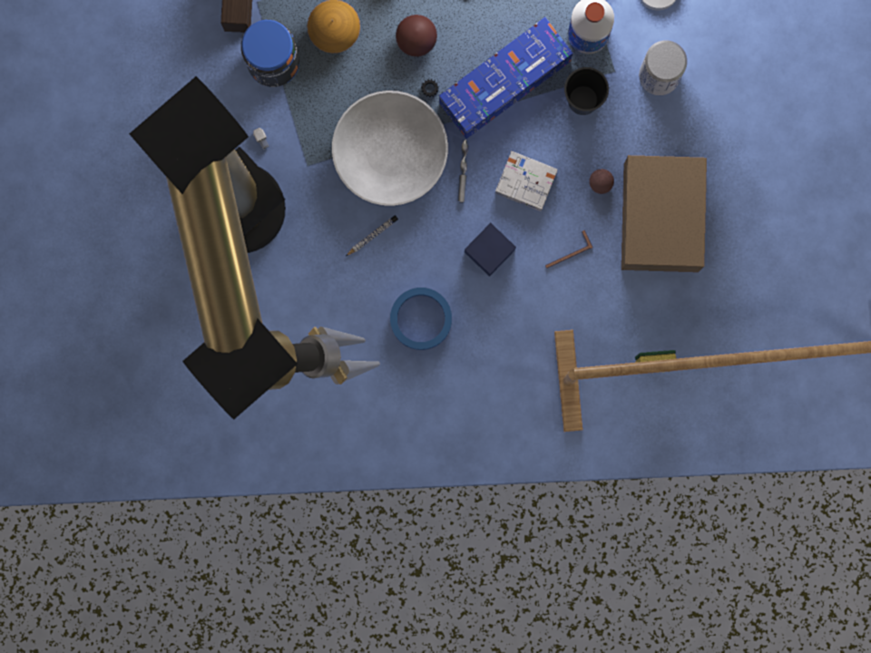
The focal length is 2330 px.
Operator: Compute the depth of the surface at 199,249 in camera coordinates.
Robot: 3.14 m
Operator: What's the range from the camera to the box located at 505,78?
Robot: 3.67 m
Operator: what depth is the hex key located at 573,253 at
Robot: 3.71 m
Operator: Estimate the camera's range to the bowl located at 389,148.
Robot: 3.73 m
